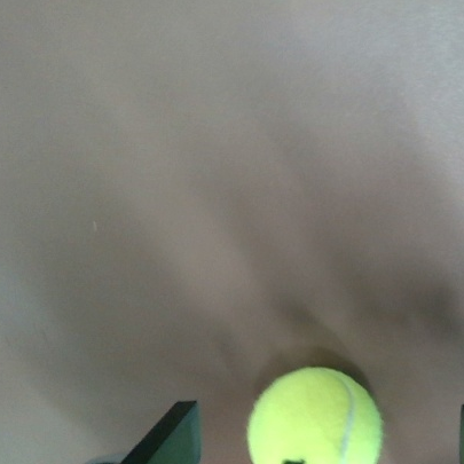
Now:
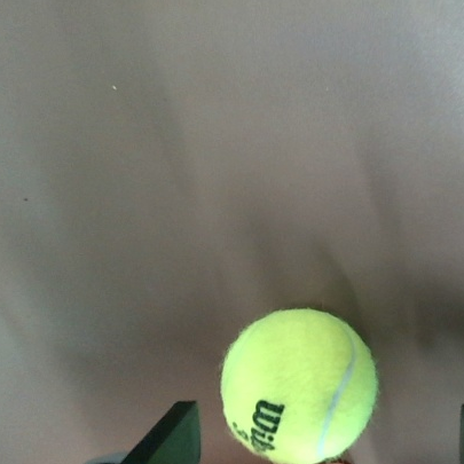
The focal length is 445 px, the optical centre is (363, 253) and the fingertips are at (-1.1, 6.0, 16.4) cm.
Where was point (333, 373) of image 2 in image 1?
[337, 422]
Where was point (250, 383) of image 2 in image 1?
[272, 448]
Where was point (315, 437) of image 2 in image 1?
out of view
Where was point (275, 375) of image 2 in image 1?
[291, 437]
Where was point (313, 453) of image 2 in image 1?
out of view
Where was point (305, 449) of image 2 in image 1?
out of view
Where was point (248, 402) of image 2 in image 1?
out of view
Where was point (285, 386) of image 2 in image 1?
[301, 444]
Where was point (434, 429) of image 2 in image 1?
[443, 433]
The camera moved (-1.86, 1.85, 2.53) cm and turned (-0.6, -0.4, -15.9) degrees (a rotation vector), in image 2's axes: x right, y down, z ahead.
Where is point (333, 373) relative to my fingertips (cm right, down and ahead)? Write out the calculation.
Same point in image 1: (337, 422)
Lens distortion: small
Without the rotation = (337, 422) rotated by (0.6, 0.4, 15.9) degrees = (296, 404)
Parallax in x = 296 - 333 = -37 px
Pixels from centre = 296 - 363 = -67 px
Depth = (focal length * move right - pixels from centre * move ahead) / parallax = (445 * (-1.86) - (-67) * 2.53) / (-37) = (-827.7 - (-169.51)) / (-37) = -658.19 / (-37) = 17.8 cm
Right of the camera = (x - centre x) * depth / focal length = (333 - 363) * 17.8 / 445 = -1.2 cm
Down from the camera = (y - centre y) * depth / focal length = (373 - 253) * 17.8 / 445 = 4.8 cm
From the fingertips = (right, down, depth) - fingertips = (-1.2, 4.8, 17.8) - (-1.1, 6.0, 16.4) = (-0.1, -1.2, 1.4) cm
Would closing now pinch that exact spot? no
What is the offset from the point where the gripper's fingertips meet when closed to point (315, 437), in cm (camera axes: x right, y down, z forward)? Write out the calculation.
Same point in image 1: out of view, so can't triangulate
Depth ≈ 16.8 cm
Right of the camera = (x - centre x) * depth / focal length = (315 - 363) * 16.8 / 445 = -1.8 cm
Down from the camera = (y - centre y) * depth / focal length = (437 - 253) * 16.8 / 445 = 6.9 cm
From the fingertips = (right, down, depth) - fingertips = (-1.8, 6.9, 16.8) - (-1.1, 6.0, 16.4) = (-0.7, 0.9, 0.4) cm
Would closing now pinch that exact spot? maybe
